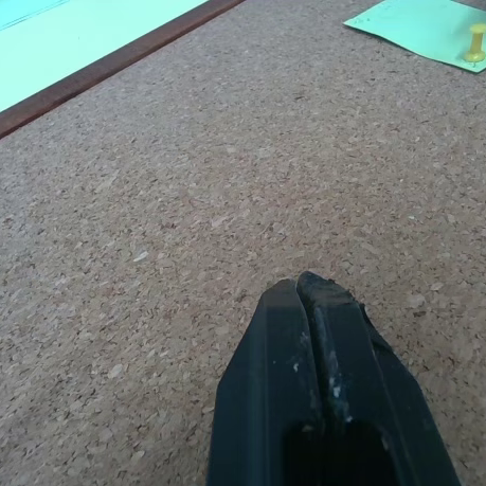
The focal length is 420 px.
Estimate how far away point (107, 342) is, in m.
0.107
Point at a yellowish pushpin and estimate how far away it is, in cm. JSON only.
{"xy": [475, 40], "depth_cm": 16.4}
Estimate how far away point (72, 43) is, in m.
0.252
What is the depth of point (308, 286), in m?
0.095
